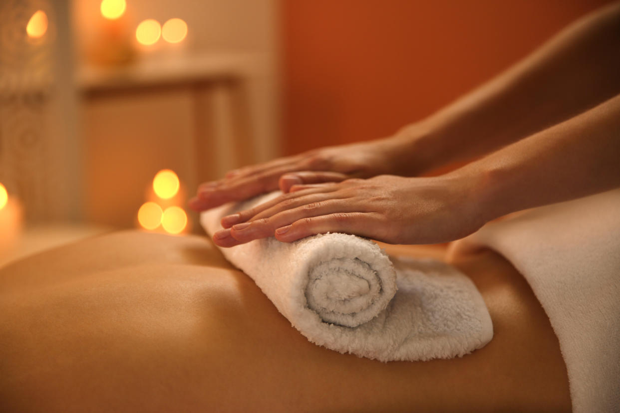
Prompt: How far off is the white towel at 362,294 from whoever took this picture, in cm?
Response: That's 50.4 centimeters.

